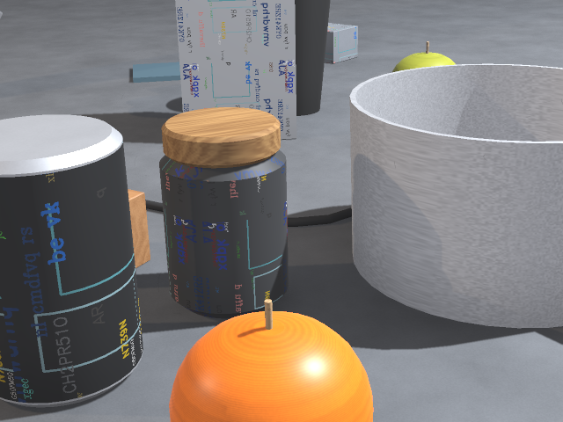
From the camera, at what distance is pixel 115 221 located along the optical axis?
1.098ft

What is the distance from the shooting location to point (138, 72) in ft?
3.074

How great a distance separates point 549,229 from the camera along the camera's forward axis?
37.7 centimetres

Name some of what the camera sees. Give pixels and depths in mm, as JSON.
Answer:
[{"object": "jar", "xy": [224, 210], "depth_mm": 385}]

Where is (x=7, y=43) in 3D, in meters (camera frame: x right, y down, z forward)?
(-0.391, -0.239, 1.162)

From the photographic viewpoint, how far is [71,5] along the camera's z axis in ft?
4.987

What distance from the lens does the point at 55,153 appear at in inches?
12.29

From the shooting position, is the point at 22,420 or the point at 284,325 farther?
the point at 22,420

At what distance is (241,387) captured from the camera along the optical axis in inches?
10.07

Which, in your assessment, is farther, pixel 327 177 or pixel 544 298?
pixel 327 177

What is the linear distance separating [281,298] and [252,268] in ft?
0.129

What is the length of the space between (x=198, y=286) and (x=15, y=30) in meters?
0.996

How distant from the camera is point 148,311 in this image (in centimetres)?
42.2

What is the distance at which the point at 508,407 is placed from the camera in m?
0.339

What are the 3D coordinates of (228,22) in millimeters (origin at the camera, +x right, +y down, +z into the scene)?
(-43, -152, 657)

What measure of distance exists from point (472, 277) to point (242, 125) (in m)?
0.133

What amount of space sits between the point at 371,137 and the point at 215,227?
91 millimetres

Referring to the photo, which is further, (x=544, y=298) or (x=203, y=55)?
(x=203, y=55)
